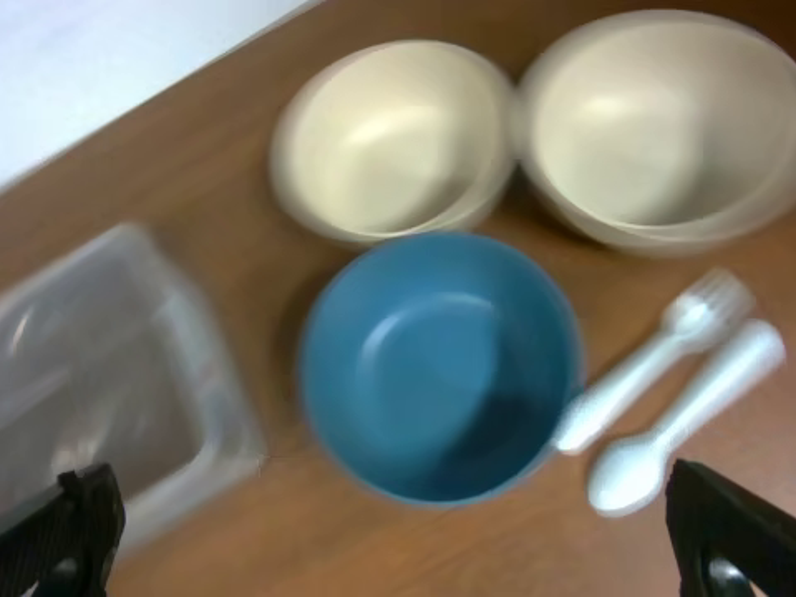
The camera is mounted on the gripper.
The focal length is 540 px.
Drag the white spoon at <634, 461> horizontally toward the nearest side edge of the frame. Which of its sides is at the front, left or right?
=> Right
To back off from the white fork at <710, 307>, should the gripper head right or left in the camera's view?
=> Left
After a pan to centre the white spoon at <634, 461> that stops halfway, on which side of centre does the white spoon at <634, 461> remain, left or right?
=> Right
